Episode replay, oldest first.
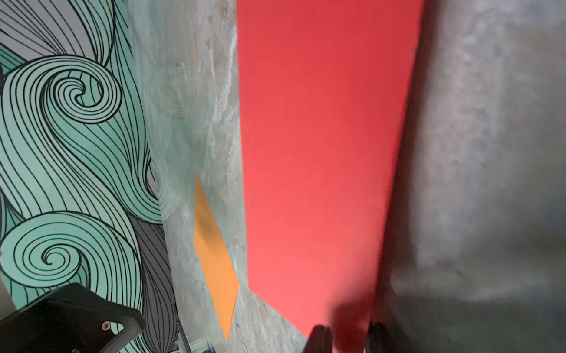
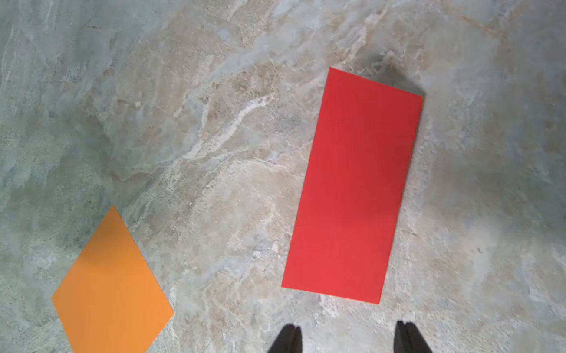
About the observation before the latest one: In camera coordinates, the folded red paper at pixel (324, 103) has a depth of 86mm.
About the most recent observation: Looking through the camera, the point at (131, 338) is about 269mm away.
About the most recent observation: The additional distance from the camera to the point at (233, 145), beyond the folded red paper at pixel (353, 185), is 72mm.
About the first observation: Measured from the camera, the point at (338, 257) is 96mm away.
